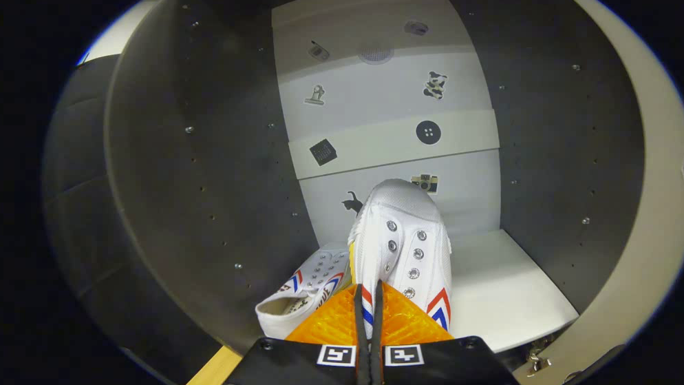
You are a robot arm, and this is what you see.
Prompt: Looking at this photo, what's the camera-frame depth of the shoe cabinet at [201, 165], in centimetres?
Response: 19.1 centimetres

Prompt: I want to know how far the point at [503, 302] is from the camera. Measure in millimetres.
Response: 174 millimetres

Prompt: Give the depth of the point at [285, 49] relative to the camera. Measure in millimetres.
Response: 329 millimetres

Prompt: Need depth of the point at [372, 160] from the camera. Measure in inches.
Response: 13.6 inches

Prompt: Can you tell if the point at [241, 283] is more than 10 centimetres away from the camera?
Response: Yep

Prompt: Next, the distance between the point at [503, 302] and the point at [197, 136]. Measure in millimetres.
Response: 381 millimetres

